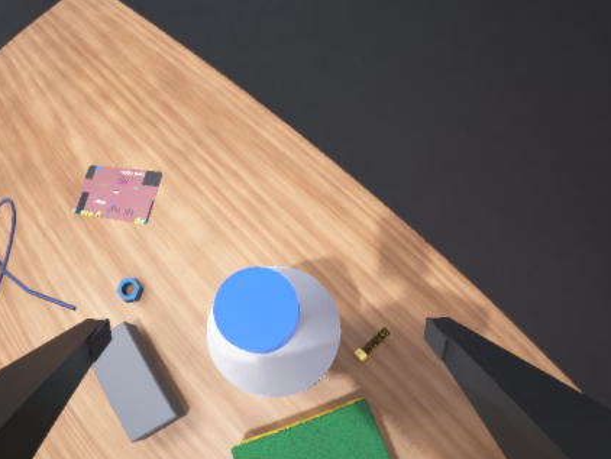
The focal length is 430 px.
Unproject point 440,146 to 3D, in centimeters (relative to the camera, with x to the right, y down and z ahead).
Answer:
(37.6, -22.7, 112.8)

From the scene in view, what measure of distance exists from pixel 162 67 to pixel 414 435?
0.442 meters

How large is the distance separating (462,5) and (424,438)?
4.970ft

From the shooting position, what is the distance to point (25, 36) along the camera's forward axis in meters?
0.483

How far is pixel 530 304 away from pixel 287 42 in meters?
1.054

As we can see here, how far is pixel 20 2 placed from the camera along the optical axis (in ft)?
4.995

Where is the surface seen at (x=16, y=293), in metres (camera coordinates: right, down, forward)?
(-0.281, 0.063, 0.346)

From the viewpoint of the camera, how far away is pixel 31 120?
1.384 ft

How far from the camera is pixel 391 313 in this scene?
33.3 cm

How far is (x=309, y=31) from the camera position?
130.2cm

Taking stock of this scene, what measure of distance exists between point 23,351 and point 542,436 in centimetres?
40.8

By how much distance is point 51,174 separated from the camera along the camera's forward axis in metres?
0.393

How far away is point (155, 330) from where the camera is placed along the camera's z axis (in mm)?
333

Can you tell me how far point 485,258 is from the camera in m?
1.011
